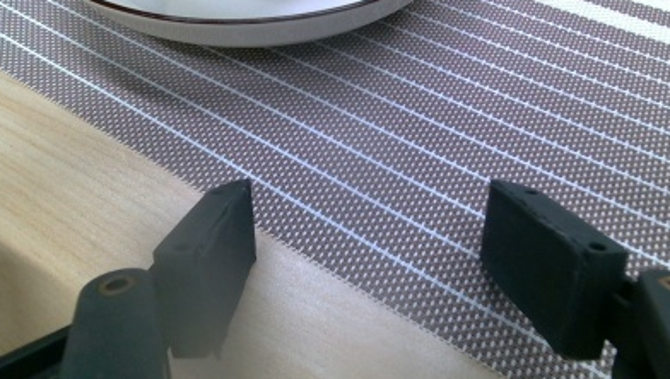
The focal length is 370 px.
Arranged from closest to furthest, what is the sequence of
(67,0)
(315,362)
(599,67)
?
(315,362), (599,67), (67,0)

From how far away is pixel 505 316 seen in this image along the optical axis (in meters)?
0.099

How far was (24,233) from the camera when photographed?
111mm

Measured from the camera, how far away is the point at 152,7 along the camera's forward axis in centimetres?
14.7

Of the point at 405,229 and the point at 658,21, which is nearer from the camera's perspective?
the point at 405,229

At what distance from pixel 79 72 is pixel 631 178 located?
0.201 metres

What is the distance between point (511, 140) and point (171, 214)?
114mm

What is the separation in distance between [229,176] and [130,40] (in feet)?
0.274

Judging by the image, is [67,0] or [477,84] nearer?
[477,84]

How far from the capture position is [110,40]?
15.2cm

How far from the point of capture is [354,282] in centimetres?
10.3

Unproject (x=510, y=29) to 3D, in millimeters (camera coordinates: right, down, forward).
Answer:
(74, -67, 154)

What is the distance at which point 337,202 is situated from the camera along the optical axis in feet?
0.379

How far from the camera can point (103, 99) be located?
0.446 ft

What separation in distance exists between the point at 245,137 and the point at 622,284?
0.108m

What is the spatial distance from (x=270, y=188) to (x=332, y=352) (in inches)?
2.03

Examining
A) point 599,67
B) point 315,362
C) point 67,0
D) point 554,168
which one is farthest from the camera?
point 67,0

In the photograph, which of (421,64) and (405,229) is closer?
(405,229)

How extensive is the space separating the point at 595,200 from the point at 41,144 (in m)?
0.184

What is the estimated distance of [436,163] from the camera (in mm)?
122

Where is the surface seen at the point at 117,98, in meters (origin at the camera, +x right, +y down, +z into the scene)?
(-0.081, -0.034, 0.136)

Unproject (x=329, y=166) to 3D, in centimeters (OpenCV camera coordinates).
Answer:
(-0.2, -0.8, 12.2)

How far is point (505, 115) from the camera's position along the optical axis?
0.132 metres
